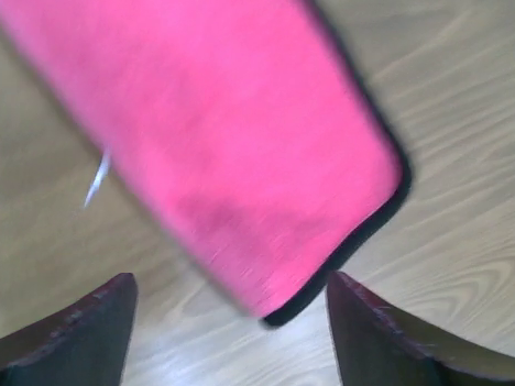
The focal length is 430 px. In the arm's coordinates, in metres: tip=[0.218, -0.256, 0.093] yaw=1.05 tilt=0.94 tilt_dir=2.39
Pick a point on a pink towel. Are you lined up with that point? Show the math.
Pink towel: pixel (203, 74)
Spot straight below the gripper: (185, 263)
Offset right in the picture ≈ 0.009 m
Offset up in the picture ≈ 0.099 m
Picture right, in the arm's axes = (cos(yaw), sin(yaw)) = (cos(1.05), sin(1.05)) = (0.498, 0.867)
Picture up, in the arm's axes = (-sin(yaw), cos(yaw)) = (-0.867, 0.498)
Move = offset right * picture right + offset up * picture up = 0.009 * (0.498, 0.867) + 0.099 * (-0.867, 0.498) = (-0.081, 0.057) m
Target = tip + move = (0.218, -0.256) + (-0.081, 0.057) = (0.137, -0.199) m
Length of the move = sqrt((-0.081)^2 + 0.057^2) = 0.099 m
Lined up (within 0.02 m)? 0.099 >= 0.02, so no
